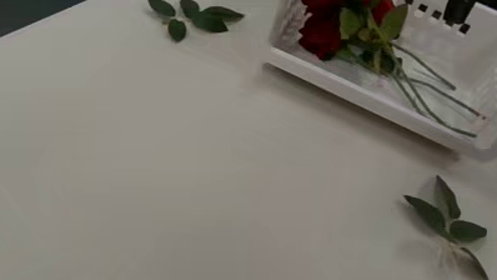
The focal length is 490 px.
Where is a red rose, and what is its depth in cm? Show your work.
Position in the image: (320, 35)
Edges: (319, 15), (321, 59)
Span in the image = √((321 - 319)² + (59 - 15)²) = 44 px
True span ≈ 6.5 cm
Depth = focal length · true span / span in the image = 490 · 6.5 / 44 = 72.4 cm
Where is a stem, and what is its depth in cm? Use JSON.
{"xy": [397, 46], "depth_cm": 82.8}
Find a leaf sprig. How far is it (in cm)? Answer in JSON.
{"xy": [447, 221], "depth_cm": 58.7}
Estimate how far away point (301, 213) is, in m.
0.542
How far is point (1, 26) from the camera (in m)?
1.891
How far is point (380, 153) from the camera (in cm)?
64.7
